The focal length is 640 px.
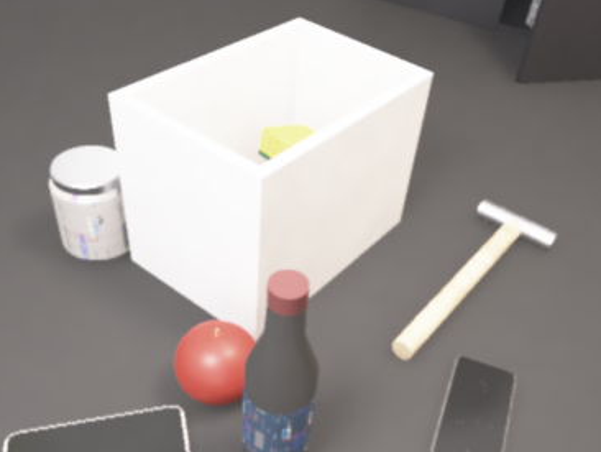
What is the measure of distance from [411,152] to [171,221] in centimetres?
31.4

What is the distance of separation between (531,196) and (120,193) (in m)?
0.60

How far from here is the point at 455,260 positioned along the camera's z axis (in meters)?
0.84

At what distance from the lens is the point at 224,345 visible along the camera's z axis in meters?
0.60

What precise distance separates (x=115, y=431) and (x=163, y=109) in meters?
0.34

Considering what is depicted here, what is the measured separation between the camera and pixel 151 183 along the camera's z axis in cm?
68.4

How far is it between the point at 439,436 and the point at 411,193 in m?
0.42

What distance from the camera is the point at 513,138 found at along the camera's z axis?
1096mm

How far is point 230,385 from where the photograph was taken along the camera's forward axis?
1.960 ft

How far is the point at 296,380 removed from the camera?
0.48 metres

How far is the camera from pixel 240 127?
2.717 ft

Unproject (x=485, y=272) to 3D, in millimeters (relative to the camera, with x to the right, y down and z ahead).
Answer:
(234, 58, 802)

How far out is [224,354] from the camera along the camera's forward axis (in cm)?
59.7

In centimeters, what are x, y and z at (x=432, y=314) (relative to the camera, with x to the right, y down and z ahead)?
(15.1, 10.1, 72.2)

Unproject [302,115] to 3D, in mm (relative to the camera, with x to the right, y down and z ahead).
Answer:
(4, -152, 904)

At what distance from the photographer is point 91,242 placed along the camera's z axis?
2.506ft
